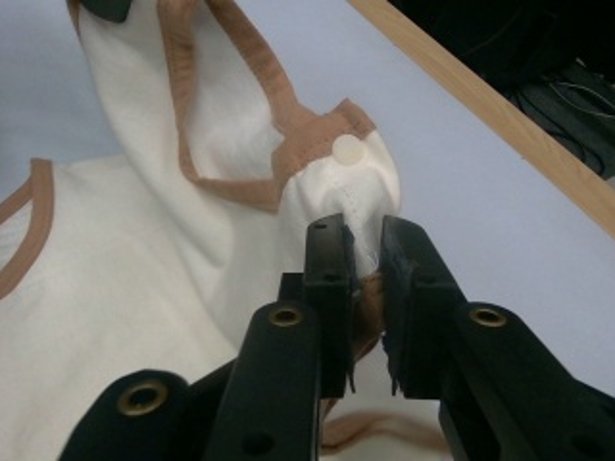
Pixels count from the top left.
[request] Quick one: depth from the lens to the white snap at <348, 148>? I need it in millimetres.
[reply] 106 mm
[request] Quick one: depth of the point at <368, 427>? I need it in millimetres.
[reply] 226 mm
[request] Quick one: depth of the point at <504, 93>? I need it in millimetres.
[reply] 1694 mm
